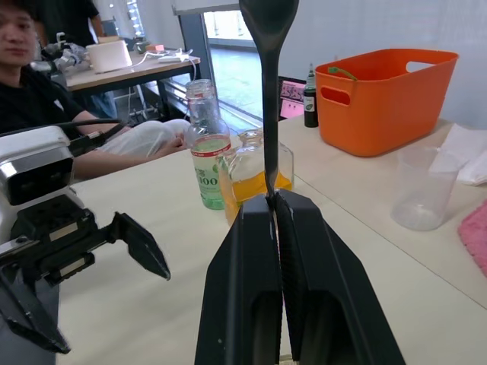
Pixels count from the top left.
teleop here, will the orange bin seen at <362, 106> fit between the pads at 44 cm open? (yes/no) -> yes
What's the distance to the orange bin seen at <362, 106> from the camera position? I need it in centimetres. Just the number. -> 51
